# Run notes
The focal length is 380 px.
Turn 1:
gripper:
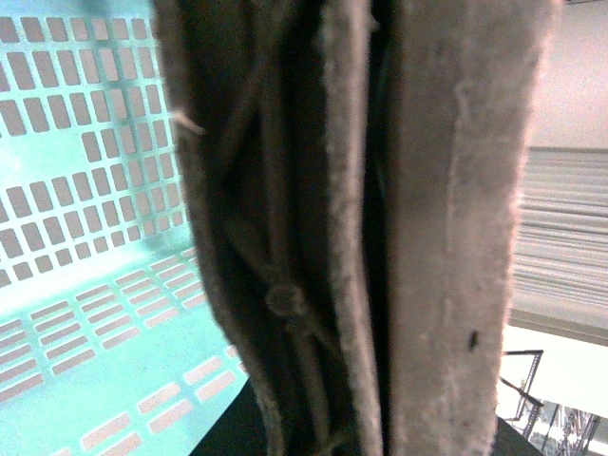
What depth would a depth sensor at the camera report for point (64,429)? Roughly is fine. 0.21 meters
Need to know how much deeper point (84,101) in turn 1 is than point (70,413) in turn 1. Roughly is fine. 0.04 meters
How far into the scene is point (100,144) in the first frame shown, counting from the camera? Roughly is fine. 0.27 meters
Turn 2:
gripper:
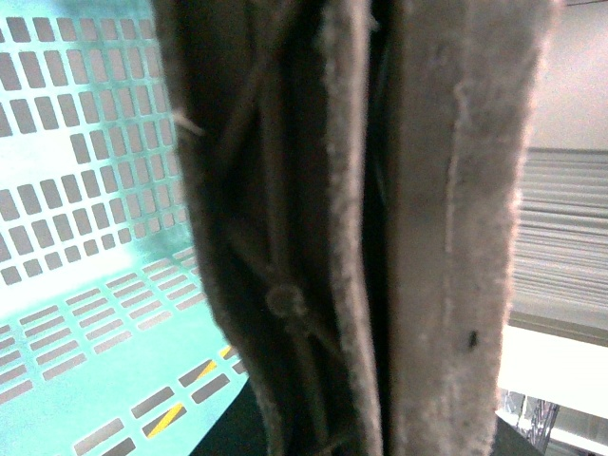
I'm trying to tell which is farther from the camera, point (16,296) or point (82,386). point (16,296)
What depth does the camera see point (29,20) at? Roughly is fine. 0.23 meters
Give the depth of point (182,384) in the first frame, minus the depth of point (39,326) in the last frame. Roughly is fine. -0.04 meters
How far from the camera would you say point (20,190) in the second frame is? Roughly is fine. 0.25 meters
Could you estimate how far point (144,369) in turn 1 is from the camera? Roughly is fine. 0.24 meters
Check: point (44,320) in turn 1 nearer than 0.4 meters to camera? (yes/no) yes
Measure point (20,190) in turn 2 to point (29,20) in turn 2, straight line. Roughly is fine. 0.10 meters
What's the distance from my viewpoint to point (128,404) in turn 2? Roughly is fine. 0.22 meters
